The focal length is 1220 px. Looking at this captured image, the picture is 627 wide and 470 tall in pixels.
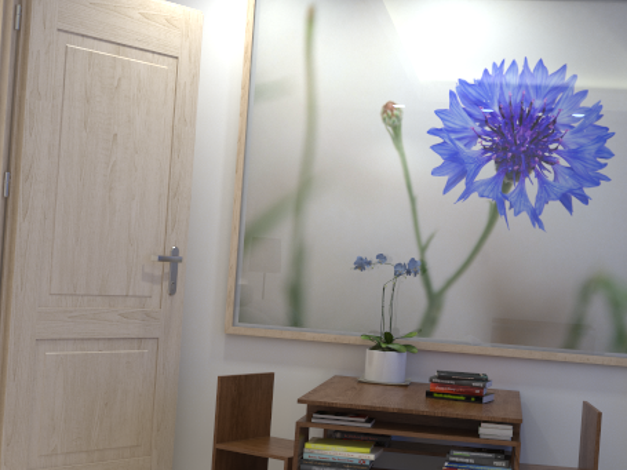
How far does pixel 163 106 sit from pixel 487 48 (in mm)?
1301

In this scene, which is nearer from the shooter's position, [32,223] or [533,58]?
[32,223]

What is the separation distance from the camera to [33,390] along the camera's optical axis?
14.2ft

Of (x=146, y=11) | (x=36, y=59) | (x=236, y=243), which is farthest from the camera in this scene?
(x=236, y=243)

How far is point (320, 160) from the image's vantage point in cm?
496

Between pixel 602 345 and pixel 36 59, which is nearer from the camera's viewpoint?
pixel 36 59

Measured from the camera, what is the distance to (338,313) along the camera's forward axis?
493 cm

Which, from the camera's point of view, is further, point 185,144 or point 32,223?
point 185,144

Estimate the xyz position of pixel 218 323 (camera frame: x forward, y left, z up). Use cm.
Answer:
(502, 39, -36)

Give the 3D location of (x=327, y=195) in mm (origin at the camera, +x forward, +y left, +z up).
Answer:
(4954, -56, 161)

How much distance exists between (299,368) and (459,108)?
1232 millimetres

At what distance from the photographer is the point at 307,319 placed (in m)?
4.95

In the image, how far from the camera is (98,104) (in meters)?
4.51

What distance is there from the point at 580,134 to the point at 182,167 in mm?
1576

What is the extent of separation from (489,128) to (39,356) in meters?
1.95

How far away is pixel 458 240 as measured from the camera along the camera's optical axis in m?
4.87

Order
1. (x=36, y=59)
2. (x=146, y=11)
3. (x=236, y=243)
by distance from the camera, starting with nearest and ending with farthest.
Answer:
(x=36, y=59)
(x=146, y=11)
(x=236, y=243)

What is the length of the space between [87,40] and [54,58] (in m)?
0.17

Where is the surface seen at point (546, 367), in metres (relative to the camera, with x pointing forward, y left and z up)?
(4.81, -0.92, -0.52)

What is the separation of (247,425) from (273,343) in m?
0.46

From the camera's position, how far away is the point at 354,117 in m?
4.94

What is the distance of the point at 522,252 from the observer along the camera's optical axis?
4.83 m

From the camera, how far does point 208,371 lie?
5024 mm
